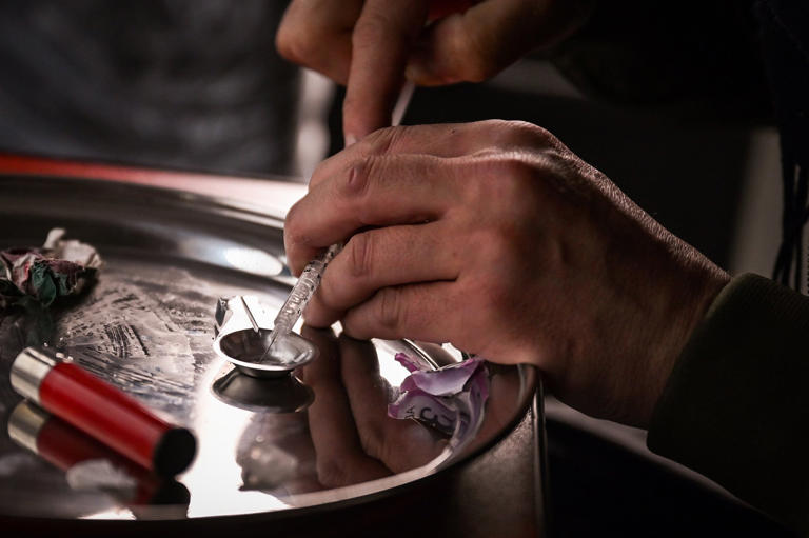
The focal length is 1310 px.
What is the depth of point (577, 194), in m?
0.51
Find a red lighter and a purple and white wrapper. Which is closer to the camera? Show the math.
Red lighter: at (101, 411), depth ≈ 41.5 cm
Purple and white wrapper: at (444, 396), depth ≈ 48.0 cm
Comparison: 41.5 < 48.0
Answer: red lighter
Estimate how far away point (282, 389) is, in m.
0.47
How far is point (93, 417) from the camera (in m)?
0.41
